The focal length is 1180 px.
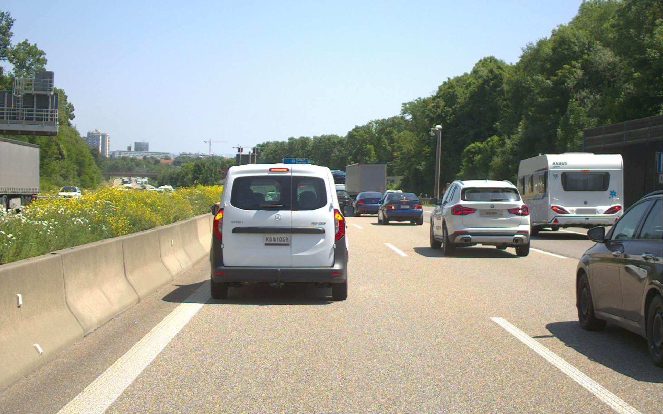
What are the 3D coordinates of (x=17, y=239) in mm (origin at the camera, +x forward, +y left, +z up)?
(11706, 3088, -360)

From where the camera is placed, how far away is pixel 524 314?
14227 mm

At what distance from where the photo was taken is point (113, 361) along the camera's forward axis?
1011 cm

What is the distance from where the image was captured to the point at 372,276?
20.0 meters

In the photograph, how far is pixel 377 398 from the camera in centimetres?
859

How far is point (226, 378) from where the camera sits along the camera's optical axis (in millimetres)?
9355

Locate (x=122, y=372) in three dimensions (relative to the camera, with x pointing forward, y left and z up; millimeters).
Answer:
(9501, 1663, -1350)

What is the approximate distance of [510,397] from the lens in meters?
8.52

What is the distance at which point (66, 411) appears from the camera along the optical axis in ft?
25.9

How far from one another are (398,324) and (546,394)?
4475 mm

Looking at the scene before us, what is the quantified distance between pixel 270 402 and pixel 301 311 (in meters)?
5.91

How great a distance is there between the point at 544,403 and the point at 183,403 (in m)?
2.53

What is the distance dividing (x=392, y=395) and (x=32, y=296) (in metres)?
3.25

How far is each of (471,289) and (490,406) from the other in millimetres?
9290

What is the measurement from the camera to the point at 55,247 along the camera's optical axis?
12340 millimetres

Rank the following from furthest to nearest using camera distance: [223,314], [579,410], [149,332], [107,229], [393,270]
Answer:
[393,270], [107,229], [223,314], [149,332], [579,410]

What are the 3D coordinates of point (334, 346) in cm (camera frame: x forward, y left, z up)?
(1125, -5, -136)

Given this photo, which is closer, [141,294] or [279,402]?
[279,402]

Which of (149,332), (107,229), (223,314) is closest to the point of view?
(149,332)

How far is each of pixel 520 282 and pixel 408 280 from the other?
1.79 meters

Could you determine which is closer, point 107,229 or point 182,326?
point 182,326

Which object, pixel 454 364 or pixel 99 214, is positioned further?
pixel 99 214

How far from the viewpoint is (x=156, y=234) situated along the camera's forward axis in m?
17.2
